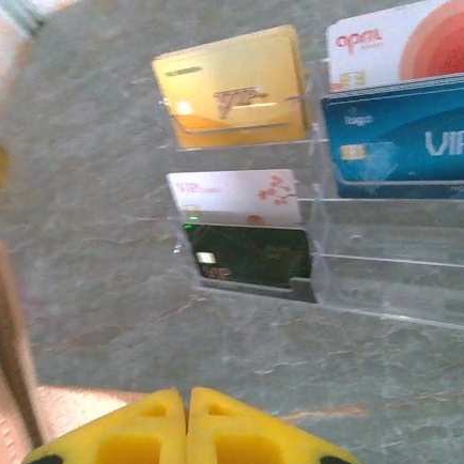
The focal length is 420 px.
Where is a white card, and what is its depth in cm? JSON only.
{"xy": [258, 197], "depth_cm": 24.7}
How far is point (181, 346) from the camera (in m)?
0.30
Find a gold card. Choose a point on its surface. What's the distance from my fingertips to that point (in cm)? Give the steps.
Where the fingertips would meet: at (192, 410), depth ≈ 9.3 cm
Gold card: at (232, 91), depth ≈ 23.9 cm
Forward = object depth - fingertip depth = 23.9 - 9.3 = 14.6 cm
Right of the fingertips ≈ 2.4 cm
Down from the fingertips ≈ -12.8 cm
Distance = sqrt(forward^2 + right^2 + down^2) = sqrt(14.6^2 + 2.4^2 + (-12.8)^2) = 19.6 cm
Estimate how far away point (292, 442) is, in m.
0.07
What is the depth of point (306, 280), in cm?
24.3
